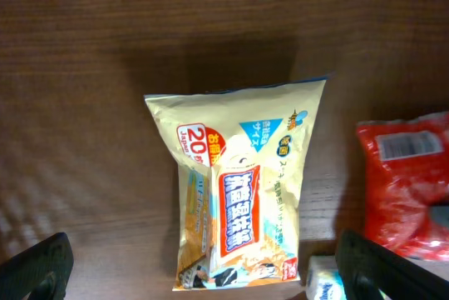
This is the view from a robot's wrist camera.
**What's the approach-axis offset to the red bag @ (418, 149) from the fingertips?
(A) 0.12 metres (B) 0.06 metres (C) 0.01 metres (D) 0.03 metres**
A

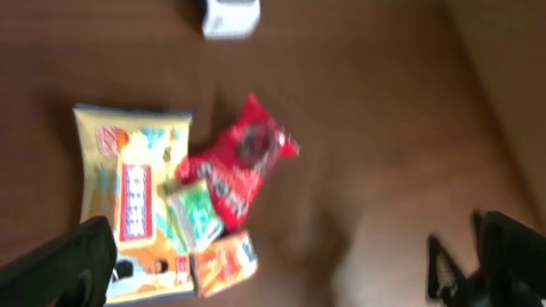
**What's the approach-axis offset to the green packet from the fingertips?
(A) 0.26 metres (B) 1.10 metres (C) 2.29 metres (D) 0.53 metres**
A

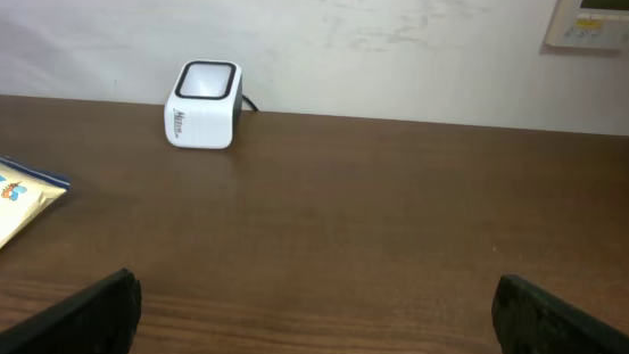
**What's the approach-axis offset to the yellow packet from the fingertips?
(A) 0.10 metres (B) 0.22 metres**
B

